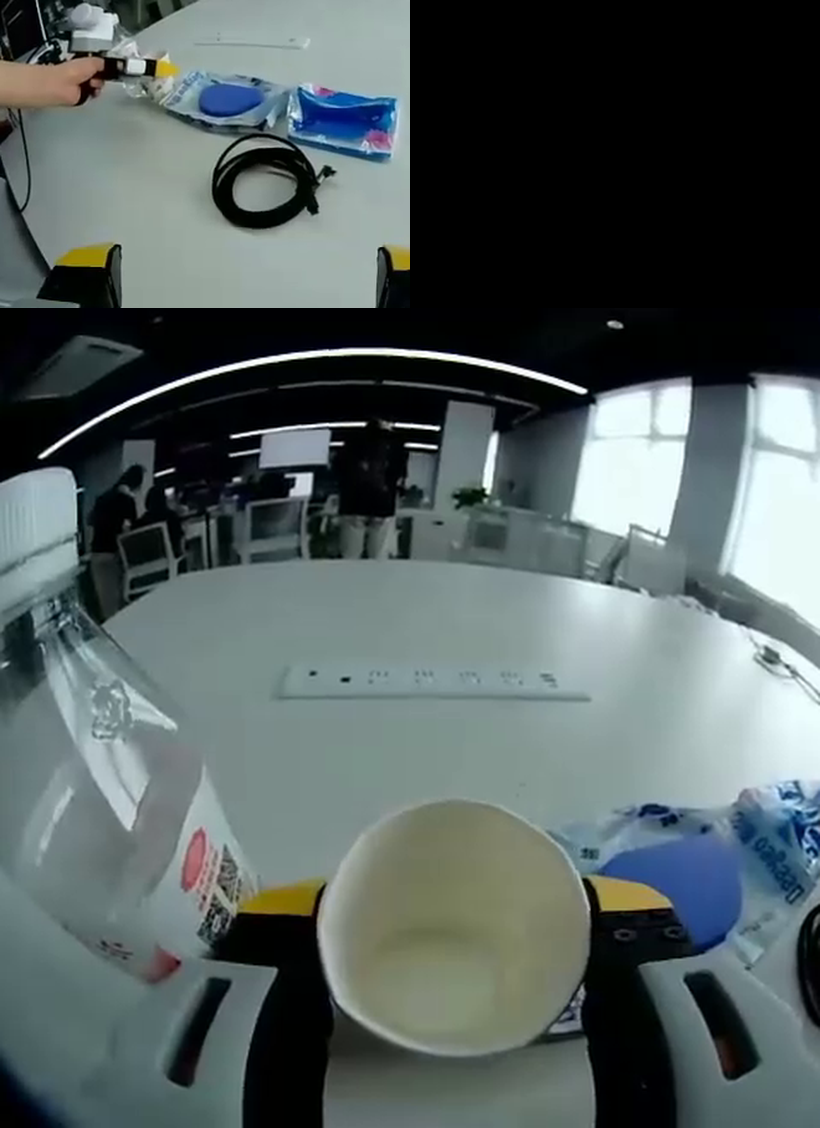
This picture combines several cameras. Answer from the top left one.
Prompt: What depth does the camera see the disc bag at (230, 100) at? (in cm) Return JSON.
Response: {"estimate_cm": 38.9}

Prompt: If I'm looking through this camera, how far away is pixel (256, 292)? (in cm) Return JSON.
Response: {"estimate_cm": 19.8}

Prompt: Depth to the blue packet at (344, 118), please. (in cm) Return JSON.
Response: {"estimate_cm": 27.8}

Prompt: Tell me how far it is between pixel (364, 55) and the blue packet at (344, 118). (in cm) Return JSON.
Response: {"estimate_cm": 22.1}

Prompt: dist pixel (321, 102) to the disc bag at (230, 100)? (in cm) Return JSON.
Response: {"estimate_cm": 14.3}

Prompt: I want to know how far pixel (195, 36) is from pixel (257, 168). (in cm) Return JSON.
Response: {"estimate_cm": 54.9}

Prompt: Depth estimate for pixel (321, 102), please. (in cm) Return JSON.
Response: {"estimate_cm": 29.1}

